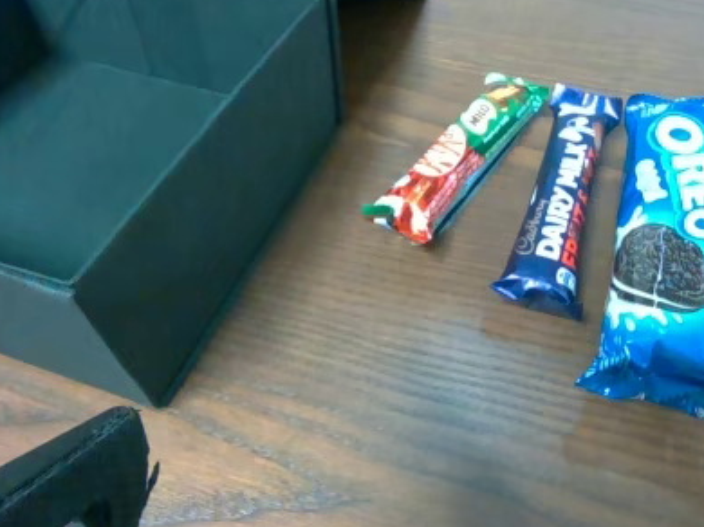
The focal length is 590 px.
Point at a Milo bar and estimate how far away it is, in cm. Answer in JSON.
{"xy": [421, 203], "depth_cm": 26.1}
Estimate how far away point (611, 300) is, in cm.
22.1
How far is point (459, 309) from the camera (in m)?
0.25
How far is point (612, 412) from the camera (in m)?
0.23
